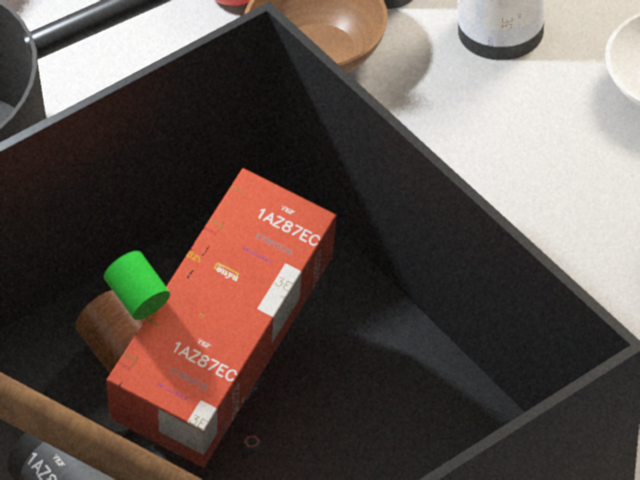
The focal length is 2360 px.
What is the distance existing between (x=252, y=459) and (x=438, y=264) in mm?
185

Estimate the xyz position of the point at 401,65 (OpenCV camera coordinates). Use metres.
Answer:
(0.064, -0.138, 1.860)

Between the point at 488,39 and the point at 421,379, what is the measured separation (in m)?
0.328

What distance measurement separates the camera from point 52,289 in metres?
1.702

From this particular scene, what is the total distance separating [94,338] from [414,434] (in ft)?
0.755

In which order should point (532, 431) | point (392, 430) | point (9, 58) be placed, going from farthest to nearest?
point (9, 58) > point (392, 430) > point (532, 431)

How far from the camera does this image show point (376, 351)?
5.461ft

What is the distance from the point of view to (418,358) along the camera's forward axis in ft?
5.441

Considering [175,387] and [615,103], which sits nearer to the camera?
[175,387]

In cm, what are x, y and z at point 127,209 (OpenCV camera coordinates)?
(-13.9, -2.2, 169.9)

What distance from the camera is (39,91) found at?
1726 millimetres

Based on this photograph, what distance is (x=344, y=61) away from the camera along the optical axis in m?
1.812

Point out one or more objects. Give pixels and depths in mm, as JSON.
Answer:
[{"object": "cylinder", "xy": [137, 285], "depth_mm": 1526}]

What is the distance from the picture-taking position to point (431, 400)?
5.359ft

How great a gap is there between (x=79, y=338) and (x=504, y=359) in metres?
0.308

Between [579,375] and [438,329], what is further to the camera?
[438,329]

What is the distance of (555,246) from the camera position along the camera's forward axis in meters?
1.726

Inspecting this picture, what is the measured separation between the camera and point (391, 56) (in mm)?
1867
